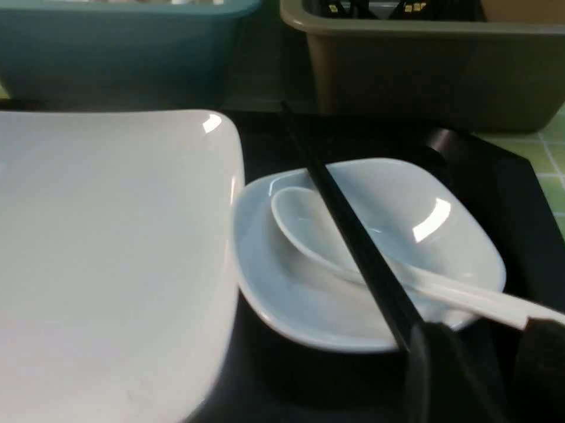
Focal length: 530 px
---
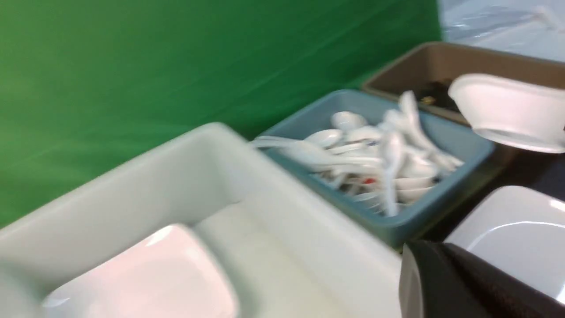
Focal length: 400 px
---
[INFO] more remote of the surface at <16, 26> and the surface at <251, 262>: surface at <251, 262>
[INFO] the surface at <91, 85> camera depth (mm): 547
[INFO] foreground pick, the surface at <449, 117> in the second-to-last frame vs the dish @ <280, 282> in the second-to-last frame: dish @ <280, 282> in the second-to-last frame
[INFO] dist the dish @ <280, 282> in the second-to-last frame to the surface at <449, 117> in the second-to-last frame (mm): 196
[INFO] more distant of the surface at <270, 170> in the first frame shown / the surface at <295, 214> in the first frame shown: surface at <270, 170> in the first frame shown
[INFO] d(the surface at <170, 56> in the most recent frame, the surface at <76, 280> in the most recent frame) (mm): 357
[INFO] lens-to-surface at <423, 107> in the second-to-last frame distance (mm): 379
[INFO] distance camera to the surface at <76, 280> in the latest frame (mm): 589
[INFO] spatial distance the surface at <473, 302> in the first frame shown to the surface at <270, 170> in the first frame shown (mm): 175
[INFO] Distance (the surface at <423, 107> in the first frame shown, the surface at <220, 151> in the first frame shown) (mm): 148
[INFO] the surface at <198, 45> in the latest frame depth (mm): 598
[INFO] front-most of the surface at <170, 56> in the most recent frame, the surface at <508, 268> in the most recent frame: surface at <508, 268> in the most recent frame
